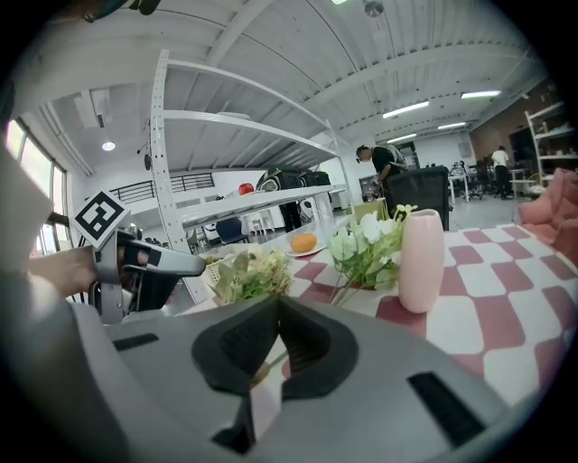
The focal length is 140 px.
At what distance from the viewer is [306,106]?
210.1 cm

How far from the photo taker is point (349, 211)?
86.92 inches

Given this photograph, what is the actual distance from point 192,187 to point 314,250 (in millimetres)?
6635

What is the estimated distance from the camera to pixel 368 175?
4.14 metres

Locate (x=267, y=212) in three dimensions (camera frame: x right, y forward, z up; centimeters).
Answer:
(-43.7, 429.8, 56.3)

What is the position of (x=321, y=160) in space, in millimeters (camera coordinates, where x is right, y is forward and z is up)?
(541, 1667, 938)

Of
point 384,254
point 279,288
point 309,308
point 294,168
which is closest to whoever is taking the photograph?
point 309,308

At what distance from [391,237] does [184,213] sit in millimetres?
531

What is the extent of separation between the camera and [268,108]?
97.0 centimetres

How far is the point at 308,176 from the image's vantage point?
1.29 m

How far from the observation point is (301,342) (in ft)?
0.24

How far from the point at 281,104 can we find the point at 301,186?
0.78 meters

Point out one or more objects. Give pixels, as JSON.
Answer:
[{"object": "pink vase", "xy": [422, 258]}]

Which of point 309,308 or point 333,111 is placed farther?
point 333,111

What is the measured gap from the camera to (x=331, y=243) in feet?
0.83

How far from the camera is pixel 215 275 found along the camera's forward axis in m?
0.46

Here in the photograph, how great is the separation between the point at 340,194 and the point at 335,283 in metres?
5.14

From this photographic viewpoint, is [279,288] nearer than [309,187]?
Yes
